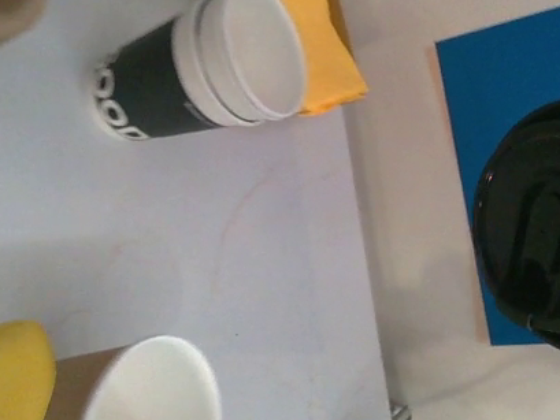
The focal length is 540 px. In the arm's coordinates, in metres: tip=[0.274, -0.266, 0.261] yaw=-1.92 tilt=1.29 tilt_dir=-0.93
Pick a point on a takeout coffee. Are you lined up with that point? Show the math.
Takeout coffee: at (207, 66)
Going straight down, the gripper lands: left of the image
Offset right in the image ≈ 0.102 m
Offset up in the image ≈ 0.170 m
Image right, in the arm's axes = (cos(yaw), sin(yaw)) = (cos(-1.92), sin(-1.92)) = (-0.342, -0.940)
Image up, in the arm's axes = (-sin(yaw), cos(yaw)) = (0.940, -0.342)
Move = offset right * image right + offset up * image up = 0.102 * (-0.342, -0.940) + 0.170 * (0.940, -0.342) = (0.125, -0.154) m
New position = tip + move = (0.274, -0.266) + (0.125, -0.154) = (0.399, -0.420) m
Length of the move = sqrt(0.125^2 + (-0.154)^2) = 0.198 m
Lined up (within 0.02 m)? 0.198 >= 0.02, so no
